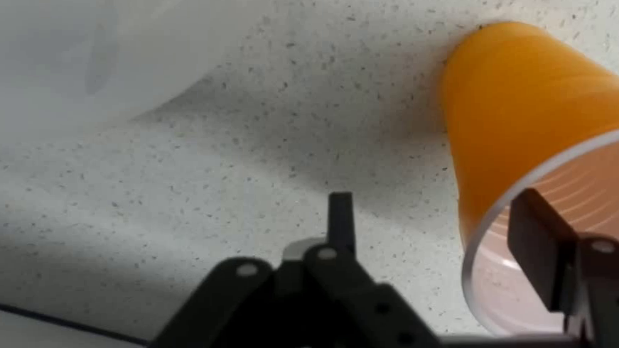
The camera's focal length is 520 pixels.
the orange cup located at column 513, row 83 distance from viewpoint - 18 cm
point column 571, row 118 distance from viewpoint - 15 cm
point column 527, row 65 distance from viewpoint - 19 cm
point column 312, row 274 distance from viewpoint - 12 cm
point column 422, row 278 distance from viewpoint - 33 cm
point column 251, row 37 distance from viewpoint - 24 cm
